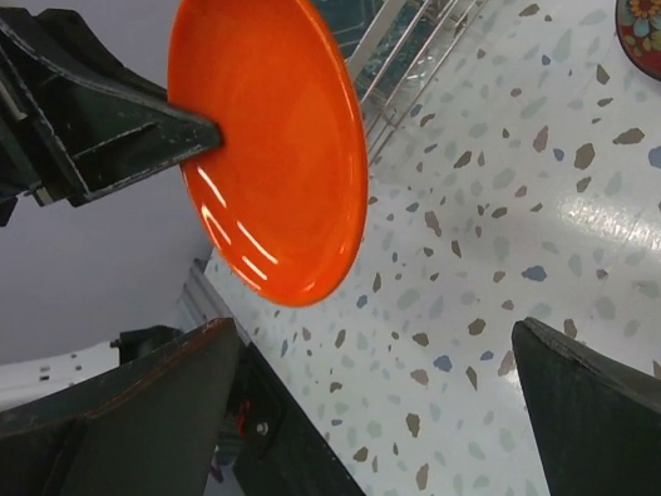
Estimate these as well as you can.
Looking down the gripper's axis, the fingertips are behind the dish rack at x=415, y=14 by 13.1 inches.
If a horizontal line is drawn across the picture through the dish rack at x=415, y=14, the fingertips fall below it.
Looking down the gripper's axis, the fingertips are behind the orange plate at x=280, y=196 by 3.9 inches.
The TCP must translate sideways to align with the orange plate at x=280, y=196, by 1.8 inches left.
